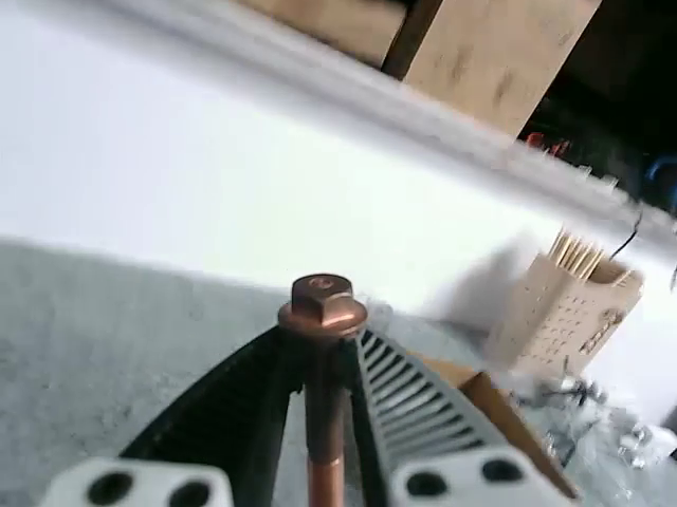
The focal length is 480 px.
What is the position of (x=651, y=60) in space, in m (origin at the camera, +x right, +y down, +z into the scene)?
(0.488, -0.301, 0.742)

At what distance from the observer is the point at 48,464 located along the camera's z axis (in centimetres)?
26.5

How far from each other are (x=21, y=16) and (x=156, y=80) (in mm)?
103

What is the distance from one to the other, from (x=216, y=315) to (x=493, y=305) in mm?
422

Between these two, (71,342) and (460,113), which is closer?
(71,342)

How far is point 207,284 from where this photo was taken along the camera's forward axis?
0.51 metres

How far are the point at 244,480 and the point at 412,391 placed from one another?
0.124 feet

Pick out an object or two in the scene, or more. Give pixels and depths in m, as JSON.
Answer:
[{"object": "upright bolt", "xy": [323, 306], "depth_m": 0.120}]

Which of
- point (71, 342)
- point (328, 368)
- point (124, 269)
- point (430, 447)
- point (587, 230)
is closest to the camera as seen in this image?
point (430, 447)

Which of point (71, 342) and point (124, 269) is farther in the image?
point (124, 269)

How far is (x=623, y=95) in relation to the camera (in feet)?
2.48

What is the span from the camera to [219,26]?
0.39 meters

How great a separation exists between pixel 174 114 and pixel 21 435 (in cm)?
27.7

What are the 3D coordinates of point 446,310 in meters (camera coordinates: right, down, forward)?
(0.155, 0.080, 0.675)

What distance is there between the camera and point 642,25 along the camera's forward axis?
0.71m

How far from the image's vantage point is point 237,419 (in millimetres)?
92

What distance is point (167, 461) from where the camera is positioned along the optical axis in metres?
0.08

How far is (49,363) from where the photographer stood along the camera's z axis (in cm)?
32.9
